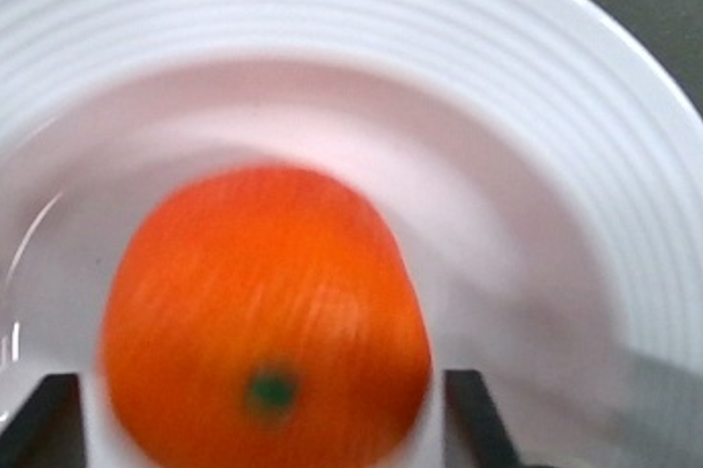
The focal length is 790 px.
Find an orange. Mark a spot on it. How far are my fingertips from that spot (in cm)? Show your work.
Where the fingertips would meet: at (264, 437), depth ≈ 16.4 cm
Orange: at (264, 352), depth ≈ 13.3 cm
Ahead = object depth − fingertip depth = 13.3 − 16.4 = -3.1 cm
Right of the fingertips ≈ 0.2 cm
Down from the fingertips ≈ -2.6 cm
Straight-line distance = √(ahead² + right² + down²) = √((-3.1)² + 0.2² + (-2.6)²) = 4.1 cm
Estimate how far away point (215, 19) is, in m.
0.154
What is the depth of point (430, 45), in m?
0.158
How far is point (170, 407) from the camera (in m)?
0.135
